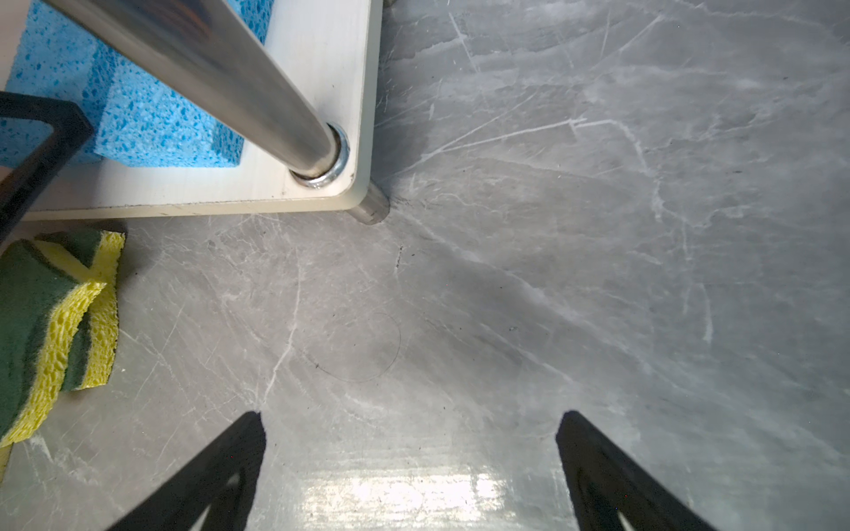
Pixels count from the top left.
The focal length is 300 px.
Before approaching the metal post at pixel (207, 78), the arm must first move 5.4 cm to the left and 9.2 cm up.
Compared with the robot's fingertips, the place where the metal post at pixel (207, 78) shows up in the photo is higher.
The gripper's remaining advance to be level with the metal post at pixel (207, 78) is 3.1 cm.
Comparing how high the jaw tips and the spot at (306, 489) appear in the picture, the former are higher.
